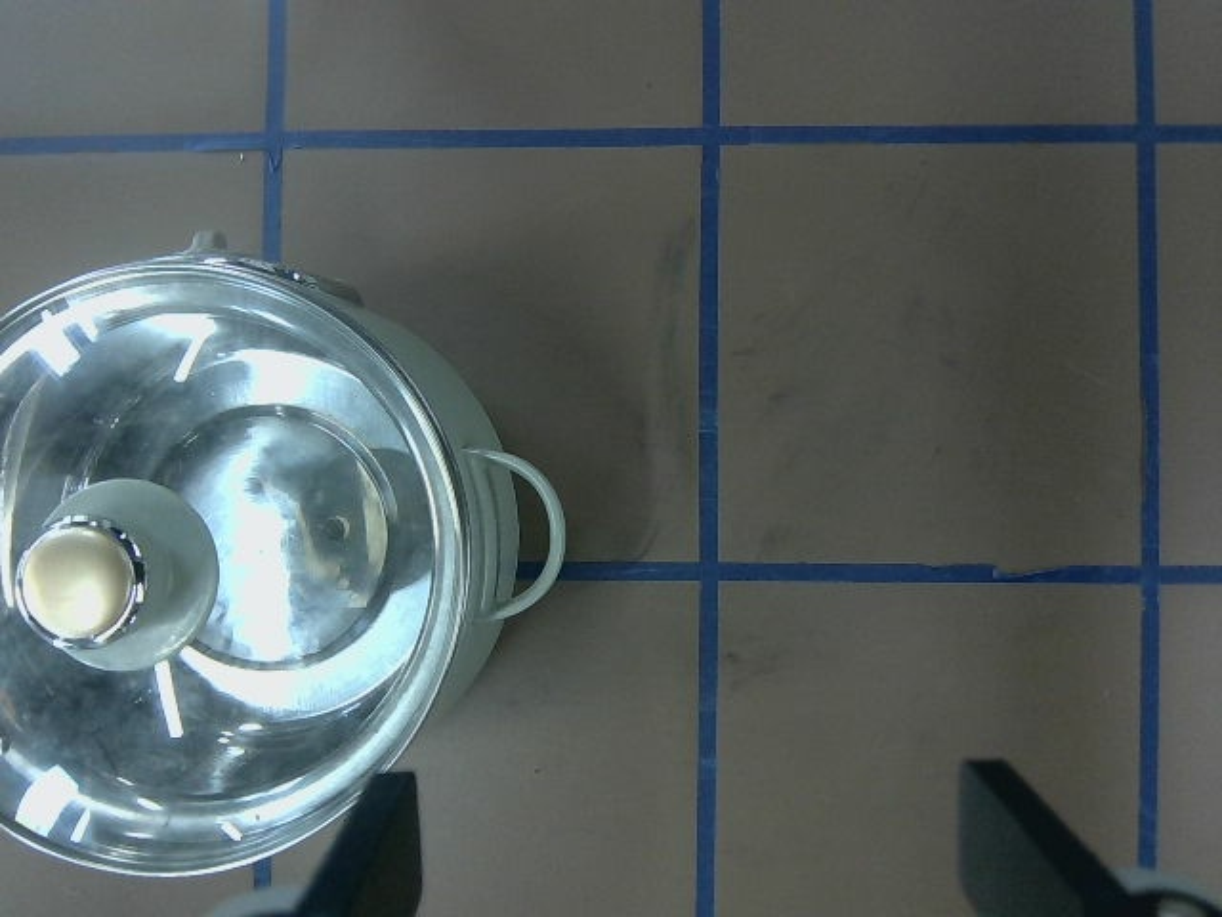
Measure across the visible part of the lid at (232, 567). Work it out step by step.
True size ≈ 24.0 cm
Edge pixels: (232, 258), (232, 864)
Size in the image = 864 - 258 = 606 px
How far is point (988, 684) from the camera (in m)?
0.474
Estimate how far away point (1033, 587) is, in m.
0.473
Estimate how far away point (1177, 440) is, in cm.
47.1
